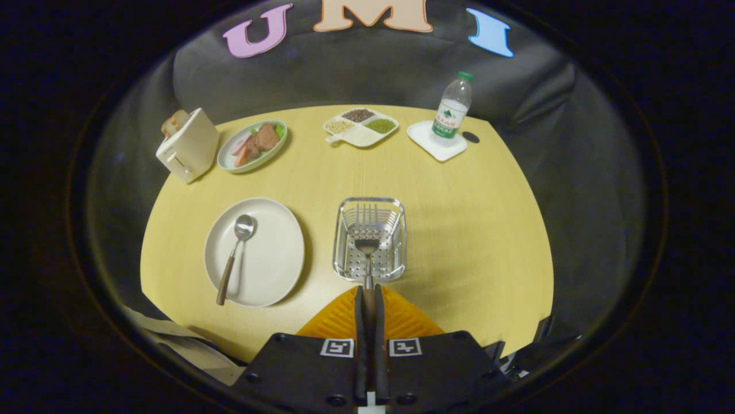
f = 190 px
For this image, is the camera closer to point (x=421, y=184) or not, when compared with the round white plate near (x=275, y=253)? No.
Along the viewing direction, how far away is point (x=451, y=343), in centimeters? 5.7 centimeters.
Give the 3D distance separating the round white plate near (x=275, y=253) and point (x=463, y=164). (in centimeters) 44.1 centimeters.
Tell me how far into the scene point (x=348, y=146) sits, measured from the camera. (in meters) 0.405 meters.
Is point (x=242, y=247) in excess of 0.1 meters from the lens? Yes.
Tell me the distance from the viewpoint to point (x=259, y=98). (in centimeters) 47.8 centimeters.
